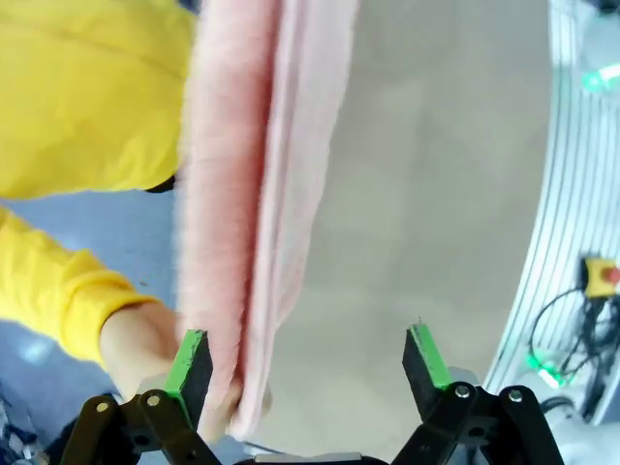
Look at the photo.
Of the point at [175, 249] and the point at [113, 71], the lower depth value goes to the point at [113, 71].
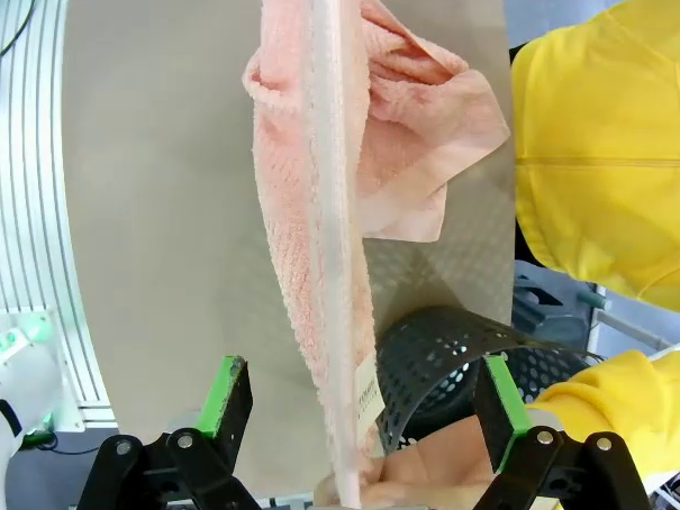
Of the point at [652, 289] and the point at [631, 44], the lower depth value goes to the point at [631, 44].
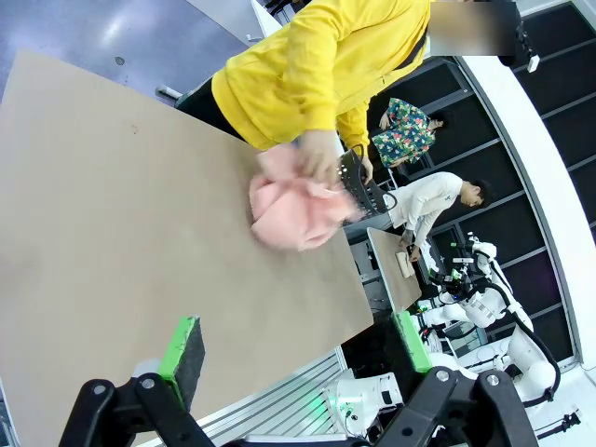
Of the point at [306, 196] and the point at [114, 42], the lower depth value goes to the point at [306, 196].
